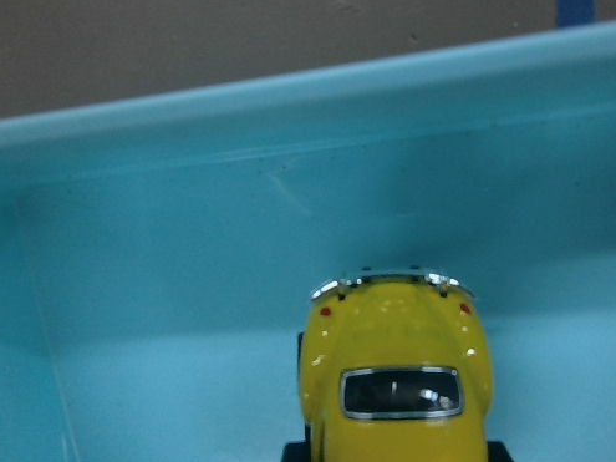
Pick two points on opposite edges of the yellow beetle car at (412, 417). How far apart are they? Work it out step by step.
True size ≈ 4.5 cm
Endpoints: (304, 417), (484, 417)
Size in pixels = 484 − 304 = 180 px
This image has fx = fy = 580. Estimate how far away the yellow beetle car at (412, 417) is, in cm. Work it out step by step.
Depth = focal length × true size ÷ size in pixels = 580 × 4.5 ÷ 180 = 14.5 cm
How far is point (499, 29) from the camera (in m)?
0.163
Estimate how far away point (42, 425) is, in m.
0.215
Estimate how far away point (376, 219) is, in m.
0.178
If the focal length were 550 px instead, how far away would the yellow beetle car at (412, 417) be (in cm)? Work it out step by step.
Depth = focal length × true size ÷ size in pixels = 550 × 4.5 ÷ 180 = 13.8 cm
